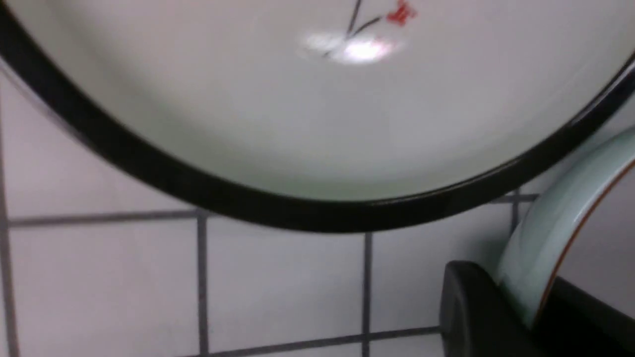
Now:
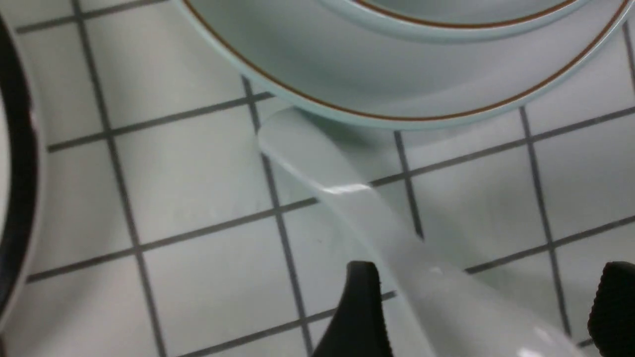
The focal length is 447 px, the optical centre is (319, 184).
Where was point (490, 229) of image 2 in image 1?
out of view
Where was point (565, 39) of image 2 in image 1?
out of view
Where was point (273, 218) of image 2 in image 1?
out of view
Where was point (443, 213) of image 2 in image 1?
out of view
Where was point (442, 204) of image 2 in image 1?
out of view
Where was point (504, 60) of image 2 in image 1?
out of view
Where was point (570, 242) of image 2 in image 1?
out of view
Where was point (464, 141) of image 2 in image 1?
out of view
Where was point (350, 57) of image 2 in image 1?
out of view
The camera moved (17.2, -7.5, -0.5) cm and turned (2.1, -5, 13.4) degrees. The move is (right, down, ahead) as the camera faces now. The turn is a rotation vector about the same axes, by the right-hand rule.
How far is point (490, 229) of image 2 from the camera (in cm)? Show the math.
Same point in image 1: out of view, so can't triangulate
Estimated depth: about 16.0 cm
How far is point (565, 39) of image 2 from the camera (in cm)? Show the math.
Same point in image 1: out of view, so can't triangulate
Estimated depth: about 14.6 cm
